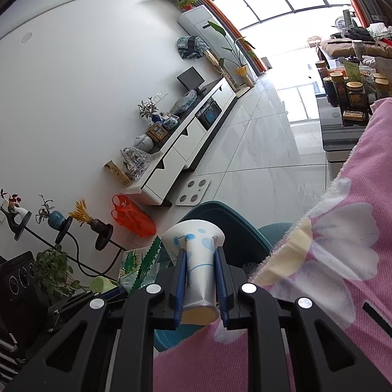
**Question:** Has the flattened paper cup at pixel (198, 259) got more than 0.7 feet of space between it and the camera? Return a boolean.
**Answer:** False

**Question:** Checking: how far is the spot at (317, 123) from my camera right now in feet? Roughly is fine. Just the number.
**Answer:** 4

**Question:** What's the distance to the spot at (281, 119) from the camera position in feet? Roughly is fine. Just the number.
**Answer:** 5

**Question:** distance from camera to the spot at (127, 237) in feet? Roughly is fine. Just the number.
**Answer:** 5

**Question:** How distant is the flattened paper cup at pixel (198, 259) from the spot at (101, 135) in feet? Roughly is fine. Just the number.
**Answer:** 5

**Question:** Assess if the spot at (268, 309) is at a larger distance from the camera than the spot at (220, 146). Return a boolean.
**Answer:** False

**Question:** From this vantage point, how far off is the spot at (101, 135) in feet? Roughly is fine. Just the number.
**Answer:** 5

